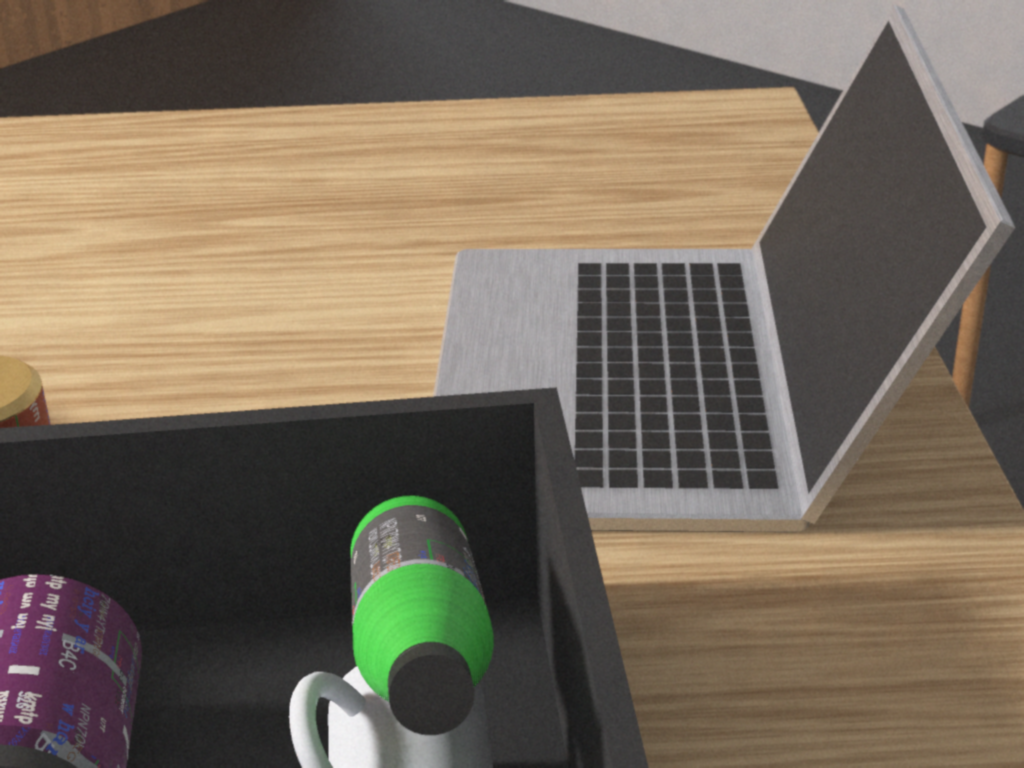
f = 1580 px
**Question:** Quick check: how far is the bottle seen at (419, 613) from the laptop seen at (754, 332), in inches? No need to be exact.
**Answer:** Approximately 19 inches.

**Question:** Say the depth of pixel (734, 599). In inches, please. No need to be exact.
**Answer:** I'd say 31 inches.

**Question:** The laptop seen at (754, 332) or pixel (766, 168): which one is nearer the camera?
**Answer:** Looks like the laptop seen at (754, 332).

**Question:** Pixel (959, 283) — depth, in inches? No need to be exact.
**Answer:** Close to 30 inches.

